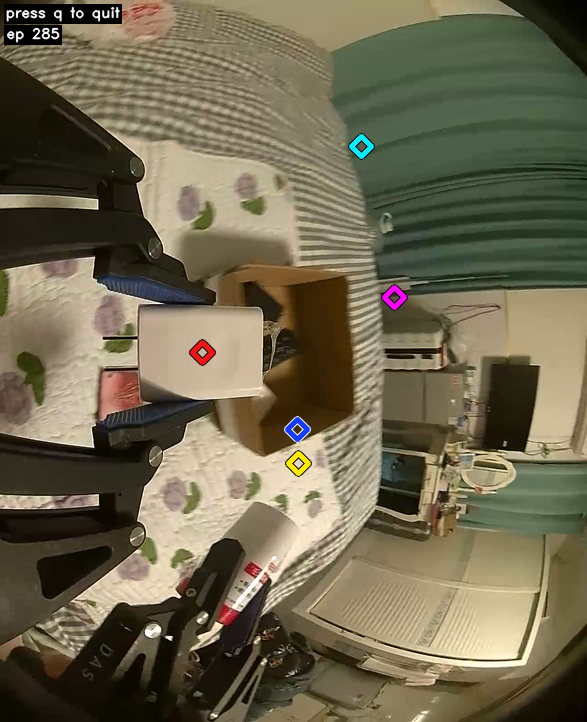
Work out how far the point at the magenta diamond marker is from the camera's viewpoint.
About 2208 mm.
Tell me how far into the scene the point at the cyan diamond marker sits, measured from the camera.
About 1236 mm.
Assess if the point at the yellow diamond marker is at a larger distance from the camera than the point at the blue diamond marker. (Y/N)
Y.
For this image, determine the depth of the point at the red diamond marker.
About 106 mm.
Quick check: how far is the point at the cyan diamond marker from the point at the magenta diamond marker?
About 1317 mm.
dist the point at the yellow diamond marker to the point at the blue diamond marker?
About 151 mm.
